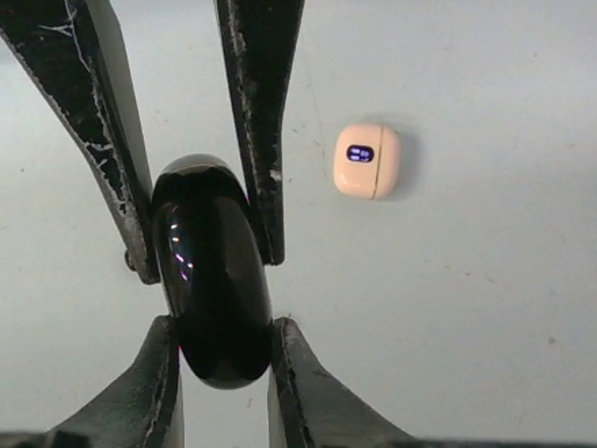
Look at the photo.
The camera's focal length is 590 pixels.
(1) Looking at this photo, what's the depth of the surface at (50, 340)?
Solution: 0.391 metres.
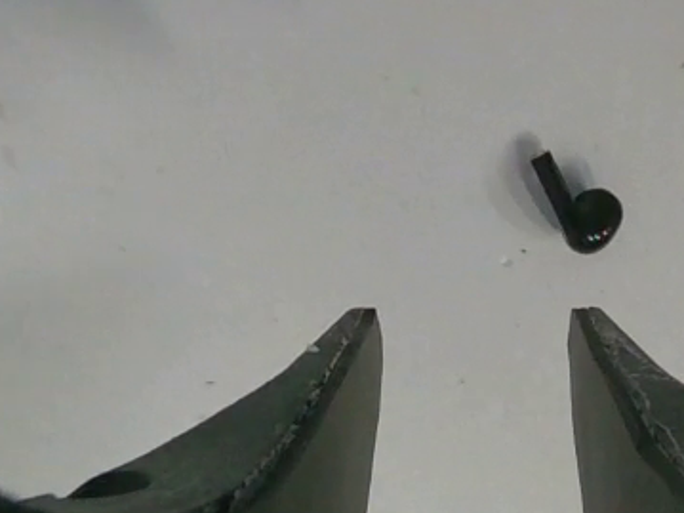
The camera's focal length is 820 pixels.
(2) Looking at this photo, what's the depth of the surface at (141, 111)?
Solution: 0.197 metres.
